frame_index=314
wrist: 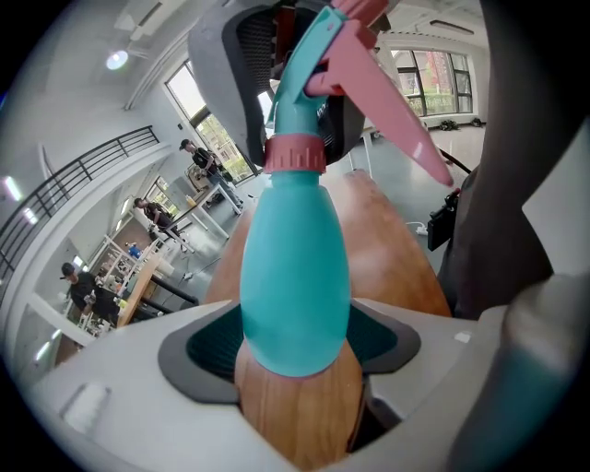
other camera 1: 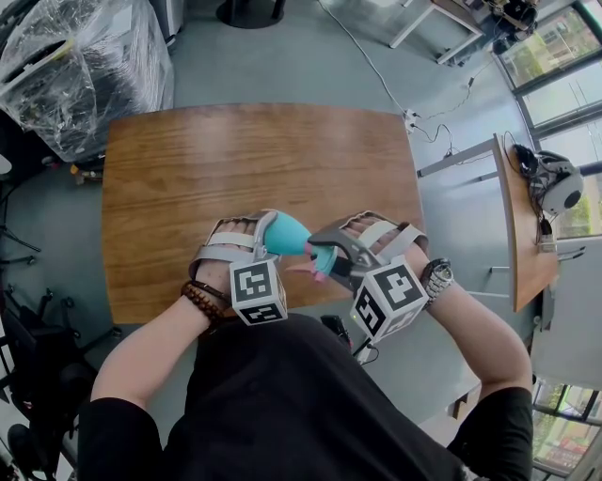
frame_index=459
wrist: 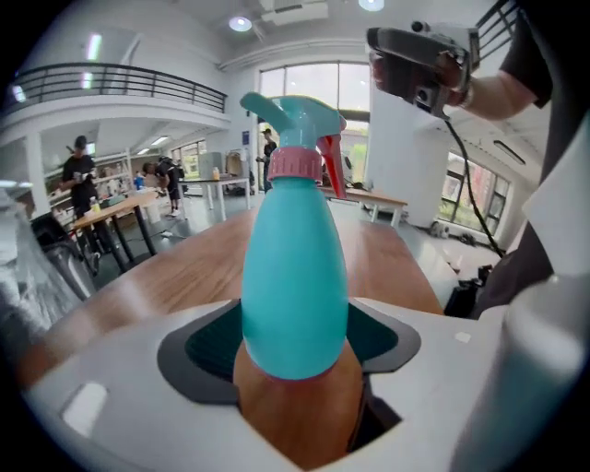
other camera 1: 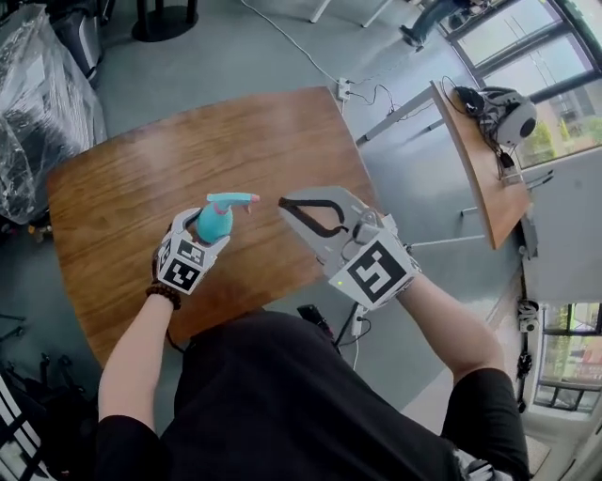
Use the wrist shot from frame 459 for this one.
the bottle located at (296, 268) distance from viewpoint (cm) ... 8.0
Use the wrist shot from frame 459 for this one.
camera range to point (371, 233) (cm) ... 41.7
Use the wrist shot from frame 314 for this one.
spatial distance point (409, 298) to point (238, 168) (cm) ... 493.7
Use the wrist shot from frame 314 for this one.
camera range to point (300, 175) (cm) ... 8.2
